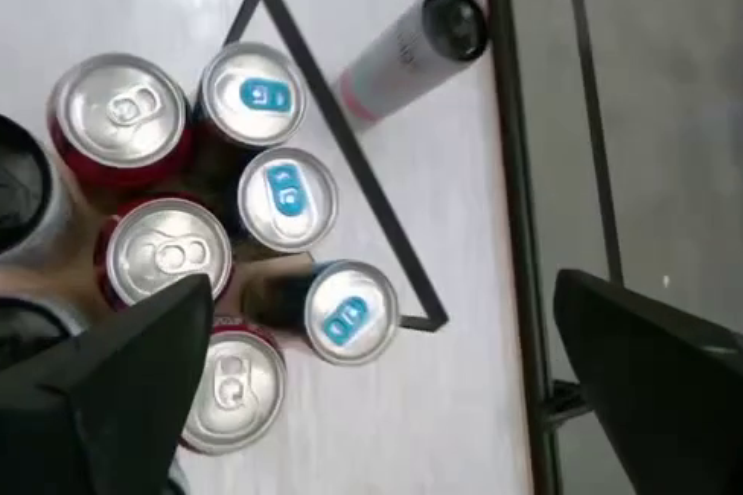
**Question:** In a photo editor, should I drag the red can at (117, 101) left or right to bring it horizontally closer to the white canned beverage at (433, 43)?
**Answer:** Right

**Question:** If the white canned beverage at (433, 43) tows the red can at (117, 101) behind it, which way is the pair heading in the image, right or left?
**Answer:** Right

